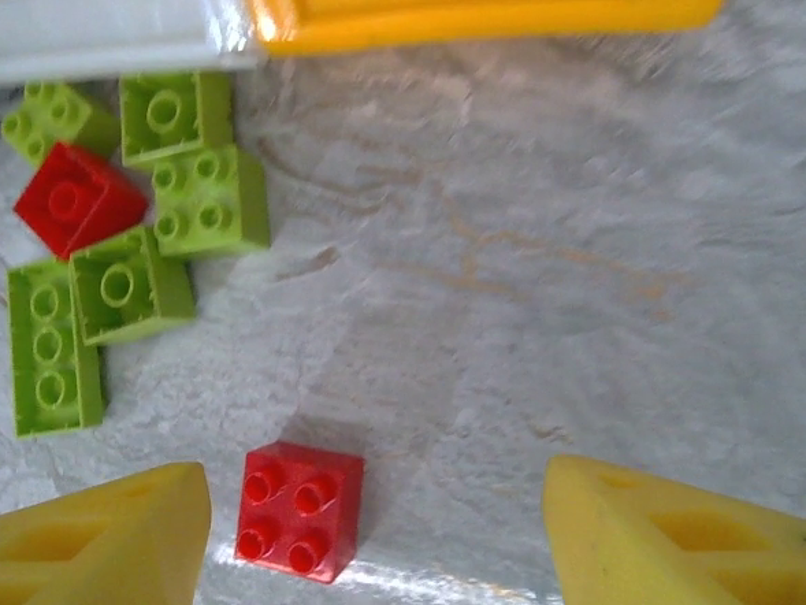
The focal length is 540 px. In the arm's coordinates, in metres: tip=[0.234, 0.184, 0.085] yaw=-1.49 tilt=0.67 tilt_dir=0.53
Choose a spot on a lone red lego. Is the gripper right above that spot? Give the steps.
Lone red lego: pixel (301, 511)
Where the gripper would land: (452, 433)
Gap right in the picture ≈ -0.039 m
Gap up in the picture ≈ -0.019 m
Picture right, in the arm's axes = (cos(yaw), sin(yaw)) = (cos(-1.49), sin(-1.49)) = (0.081, -0.997)
Picture up, in the arm's axes = (-sin(yaw), cos(yaw)) = (0.997, 0.081)
Move = gap right · picture right + gap up · picture up = -0.039 · (0.081, -0.997) + (-0.019) · (0.997, 0.081) = (-0.022, 0.037) m
Target = tip + move = (0.234, 0.184) + (-0.022, 0.037) = (0.212, 0.221) m
Distance to move = √((-0.022)² + 0.037²) = 0.043 m
Lined up (within 0.02 m)? 0.043 ≥ 0.02, so no
